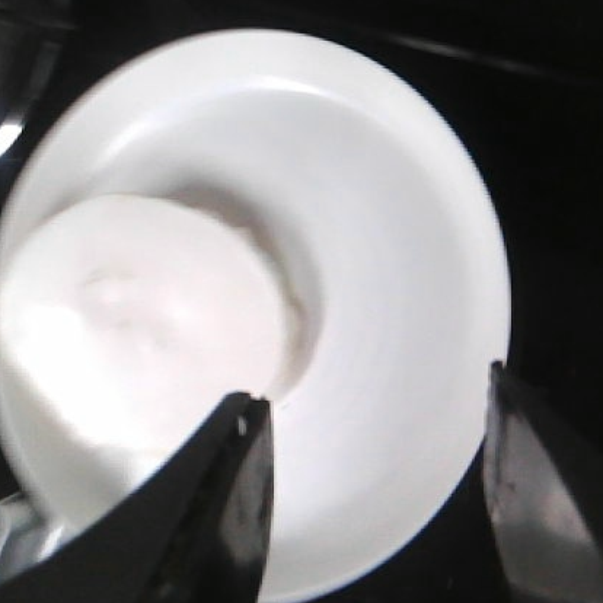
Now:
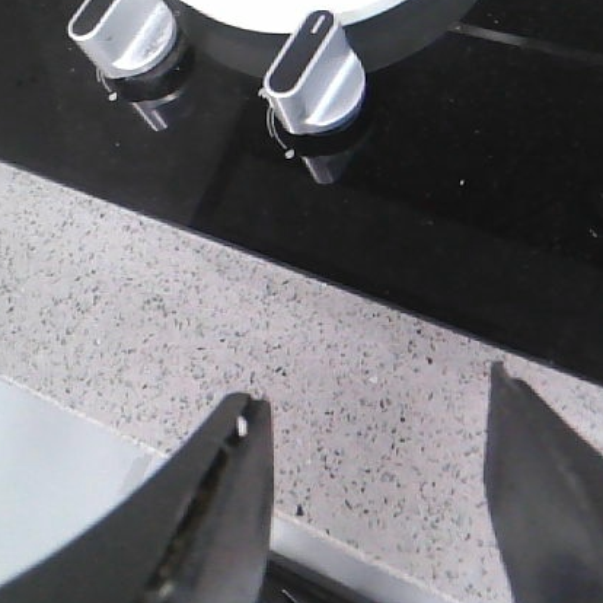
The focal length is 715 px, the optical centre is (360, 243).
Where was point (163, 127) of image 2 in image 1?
out of view
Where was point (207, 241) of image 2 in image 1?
out of view
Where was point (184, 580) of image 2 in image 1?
on the gripper
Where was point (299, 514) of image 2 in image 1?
out of view
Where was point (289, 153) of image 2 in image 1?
out of view
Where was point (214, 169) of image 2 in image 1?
out of view
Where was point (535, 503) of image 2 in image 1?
on the gripper
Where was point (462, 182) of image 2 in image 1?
out of view
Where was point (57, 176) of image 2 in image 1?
out of view
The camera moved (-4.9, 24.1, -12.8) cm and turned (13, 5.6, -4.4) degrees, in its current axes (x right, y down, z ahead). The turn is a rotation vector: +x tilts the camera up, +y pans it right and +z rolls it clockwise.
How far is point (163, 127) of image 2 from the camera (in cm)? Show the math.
In image 1: out of view, so can't triangulate
Estimated depth ≈ 33.0 cm
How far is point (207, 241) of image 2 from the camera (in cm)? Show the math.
In image 1: out of view, so can't triangulate
Estimated depth ≈ 30.6 cm
